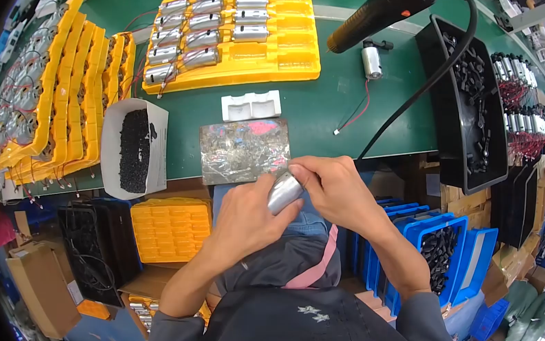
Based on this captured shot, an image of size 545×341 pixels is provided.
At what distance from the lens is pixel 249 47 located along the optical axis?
32.9cm

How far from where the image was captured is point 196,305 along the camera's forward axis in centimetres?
26.7

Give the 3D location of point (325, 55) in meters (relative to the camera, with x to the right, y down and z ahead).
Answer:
(0.096, -0.217, 0.348)

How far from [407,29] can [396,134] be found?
0.915ft

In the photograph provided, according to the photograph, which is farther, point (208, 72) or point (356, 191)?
point (208, 72)

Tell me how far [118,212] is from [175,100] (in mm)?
617

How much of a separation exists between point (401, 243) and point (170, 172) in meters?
0.381

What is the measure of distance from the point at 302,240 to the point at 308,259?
1.76 inches

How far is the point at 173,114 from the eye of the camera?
0.340m

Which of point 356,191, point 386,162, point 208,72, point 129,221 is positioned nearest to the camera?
point 356,191

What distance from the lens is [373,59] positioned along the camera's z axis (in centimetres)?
32.2

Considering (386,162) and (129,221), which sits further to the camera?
(386,162)

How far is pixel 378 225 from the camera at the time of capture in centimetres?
21.8

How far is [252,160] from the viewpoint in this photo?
0.340 m

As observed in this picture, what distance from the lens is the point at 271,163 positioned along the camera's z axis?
0.342 meters

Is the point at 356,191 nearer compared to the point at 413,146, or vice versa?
the point at 356,191

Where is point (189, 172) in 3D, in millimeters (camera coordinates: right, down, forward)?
(-144, 4, 347)

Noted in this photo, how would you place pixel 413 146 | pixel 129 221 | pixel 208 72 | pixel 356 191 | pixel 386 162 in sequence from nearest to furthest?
pixel 356 191 → pixel 208 72 → pixel 413 146 → pixel 129 221 → pixel 386 162

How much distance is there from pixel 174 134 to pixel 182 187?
61.9cm

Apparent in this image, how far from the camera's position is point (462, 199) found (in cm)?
65.4

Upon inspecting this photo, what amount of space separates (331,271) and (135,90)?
0.564 m

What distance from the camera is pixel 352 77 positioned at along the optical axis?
35.1 cm

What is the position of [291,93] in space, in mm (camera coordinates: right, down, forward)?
(31, -134, 350)
